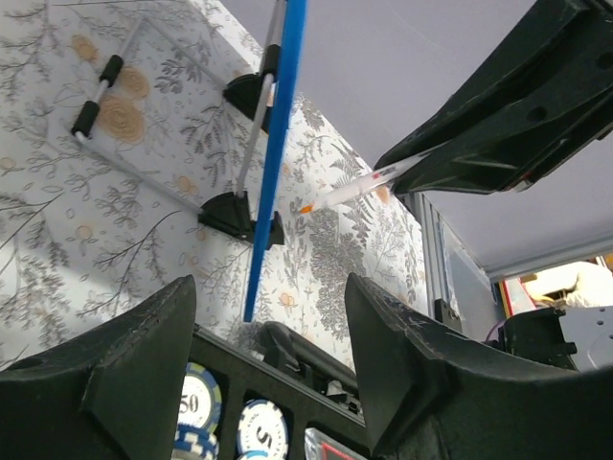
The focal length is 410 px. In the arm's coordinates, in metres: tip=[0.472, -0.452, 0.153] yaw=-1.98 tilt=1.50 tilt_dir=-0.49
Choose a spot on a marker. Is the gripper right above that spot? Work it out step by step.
Marker: at (371, 181)
Going straight down, the gripper lands at: (103, 362)
Offset right in the picture ≈ 0.065 m
Offset up in the picture ≈ 0.084 m
Picture right, in the arm's axes = (cos(yaw), sin(yaw)) = (cos(-1.98), sin(-1.98)) = (-0.398, -0.917)
Picture up, in the arm's axes = (-sin(yaw), cos(yaw)) = (0.917, -0.398)
Move = offset right × picture right + offset up × picture up = 0.065 × (-0.398, -0.917) + 0.084 × (0.917, -0.398) = (0.051, -0.093) m
New position = tip + move = (0.472, -0.452) + (0.051, -0.093) = (0.523, -0.545) m
Distance to move = √(0.051² + (-0.093)²) = 0.106 m
Lined up (within 0.02 m)? 0.106 ≥ 0.02, so no
